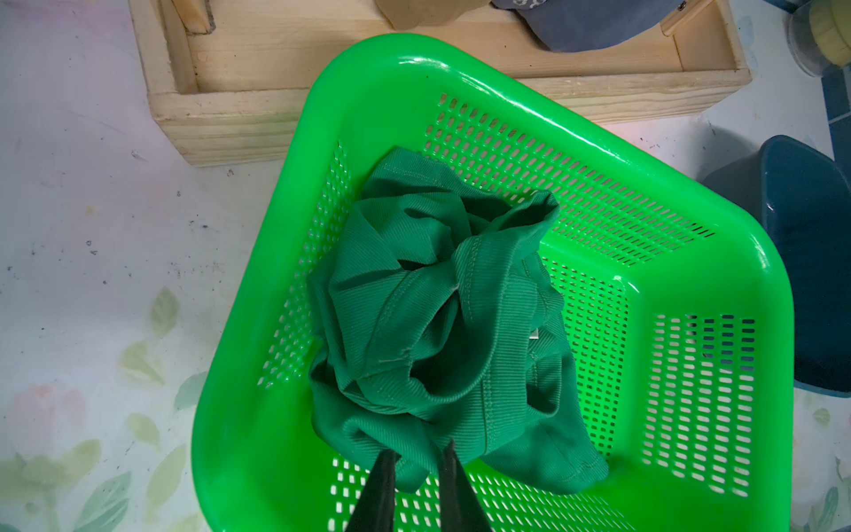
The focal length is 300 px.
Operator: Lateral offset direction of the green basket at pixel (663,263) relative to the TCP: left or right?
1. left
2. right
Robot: 2.
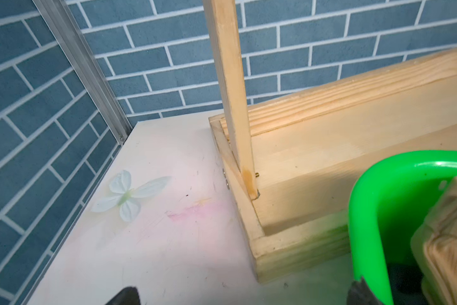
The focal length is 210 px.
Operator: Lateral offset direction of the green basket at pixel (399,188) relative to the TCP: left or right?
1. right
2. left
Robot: 1.
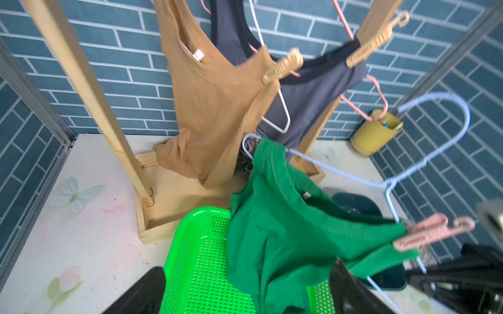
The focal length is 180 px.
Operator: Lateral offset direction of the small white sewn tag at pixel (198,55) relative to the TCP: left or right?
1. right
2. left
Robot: 2.
